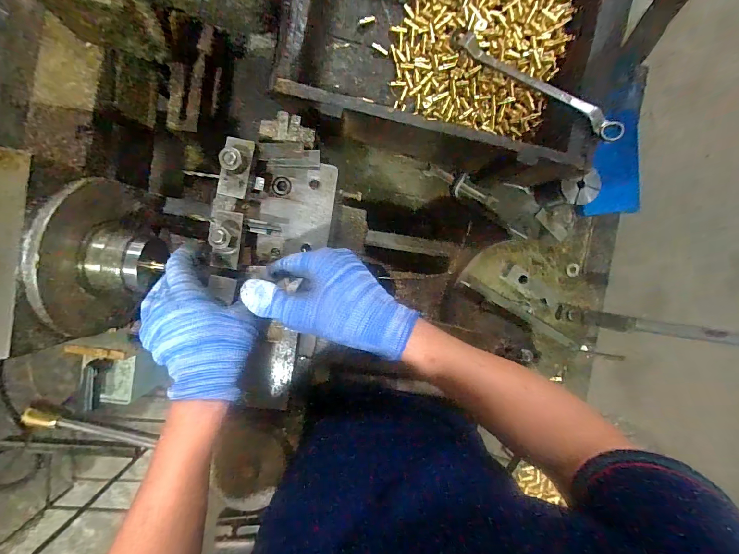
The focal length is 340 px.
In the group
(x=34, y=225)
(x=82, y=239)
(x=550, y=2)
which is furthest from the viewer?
(x=550, y=2)

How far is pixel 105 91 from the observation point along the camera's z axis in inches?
17.03

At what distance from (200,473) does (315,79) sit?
50.8 centimetres

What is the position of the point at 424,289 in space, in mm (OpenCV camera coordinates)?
(76, 18, 469)

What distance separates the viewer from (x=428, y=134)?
547mm

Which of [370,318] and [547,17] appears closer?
[370,318]

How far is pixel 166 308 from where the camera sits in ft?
0.865

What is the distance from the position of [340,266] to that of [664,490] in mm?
273

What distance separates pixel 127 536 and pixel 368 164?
520 millimetres

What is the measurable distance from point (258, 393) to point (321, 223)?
215 mm

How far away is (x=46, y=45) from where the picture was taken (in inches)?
15.88

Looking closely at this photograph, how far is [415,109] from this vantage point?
0.517 m

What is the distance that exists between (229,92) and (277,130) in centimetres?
27.4

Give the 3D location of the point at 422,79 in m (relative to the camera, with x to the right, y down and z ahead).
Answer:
(0.079, -0.298, 0.510)

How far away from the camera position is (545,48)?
18.93 inches

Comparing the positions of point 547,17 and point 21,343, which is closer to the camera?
point 21,343

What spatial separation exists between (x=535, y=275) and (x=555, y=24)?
357 mm

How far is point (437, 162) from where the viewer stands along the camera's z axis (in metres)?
0.562

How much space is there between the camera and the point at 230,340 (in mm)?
280

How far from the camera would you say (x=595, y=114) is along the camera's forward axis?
1.374 feet

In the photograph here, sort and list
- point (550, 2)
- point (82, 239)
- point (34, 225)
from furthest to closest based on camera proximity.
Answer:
point (550, 2)
point (82, 239)
point (34, 225)

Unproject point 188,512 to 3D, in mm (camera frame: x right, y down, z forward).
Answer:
(-138, 180, 258)

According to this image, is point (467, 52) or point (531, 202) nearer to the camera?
point (467, 52)
